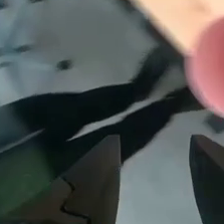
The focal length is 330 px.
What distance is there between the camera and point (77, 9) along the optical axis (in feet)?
4.340

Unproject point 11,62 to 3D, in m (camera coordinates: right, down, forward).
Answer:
(-0.532, -0.264, 1.745)

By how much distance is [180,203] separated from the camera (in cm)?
127.0

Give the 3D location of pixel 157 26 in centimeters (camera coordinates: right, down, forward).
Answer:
(5.3, -10.0, 37.2)

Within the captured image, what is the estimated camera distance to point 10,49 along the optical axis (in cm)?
170.8

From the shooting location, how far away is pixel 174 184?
1.261 meters

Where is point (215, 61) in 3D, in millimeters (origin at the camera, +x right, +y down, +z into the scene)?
(84, -41, 256)

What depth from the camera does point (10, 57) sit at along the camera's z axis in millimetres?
1732

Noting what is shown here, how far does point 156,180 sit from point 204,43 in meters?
1.124

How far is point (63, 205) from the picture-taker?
6.3cm

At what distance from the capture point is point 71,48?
4.654 feet

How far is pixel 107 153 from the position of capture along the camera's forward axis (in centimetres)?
9.1

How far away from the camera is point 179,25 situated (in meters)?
0.352
